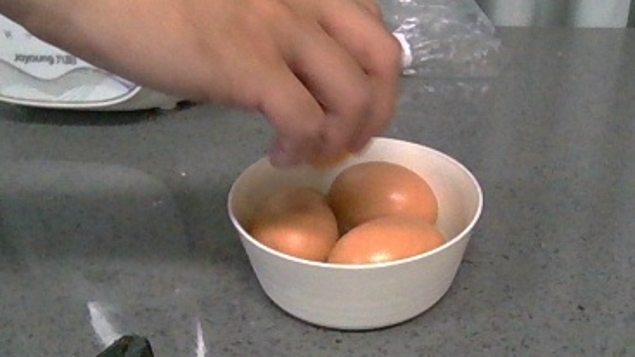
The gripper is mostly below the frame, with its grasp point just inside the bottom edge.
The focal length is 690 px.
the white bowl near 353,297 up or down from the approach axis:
down
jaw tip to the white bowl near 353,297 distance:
19 cm
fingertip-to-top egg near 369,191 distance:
25 cm
